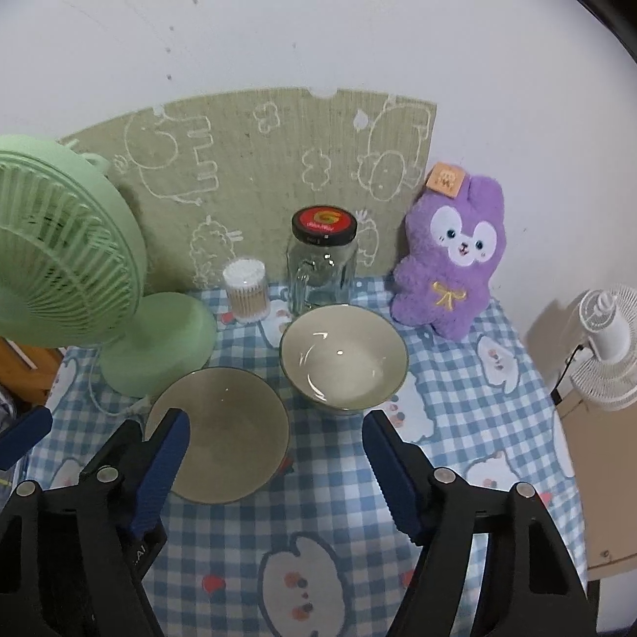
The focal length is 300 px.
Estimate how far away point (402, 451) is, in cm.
8.6
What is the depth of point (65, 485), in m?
0.261
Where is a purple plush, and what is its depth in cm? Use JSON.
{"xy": [449, 264], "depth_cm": 30.6}
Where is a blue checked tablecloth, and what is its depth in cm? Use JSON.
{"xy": [327, 499], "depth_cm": 25.7}
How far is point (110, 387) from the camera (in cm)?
34.8
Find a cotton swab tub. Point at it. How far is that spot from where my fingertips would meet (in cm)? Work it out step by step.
Where the fingertips would meet: pixel (278, 419), depth ≈ 12.9 cm
Cotton swab tub: pixel (246, 289), depth ≈ 35.8 cm
Forward = object depth - fingertip depth = 35.8 - 12.9 = 22.9 cm
Right of the fingertips ≈ -3.6 cm
Down from the fingertips ≈ -9.2 cm
Straight-line distance = √(forward² + right² + down²) = √(22.9² + (-3.6)² + (-9.2)²) = 24.9 cm
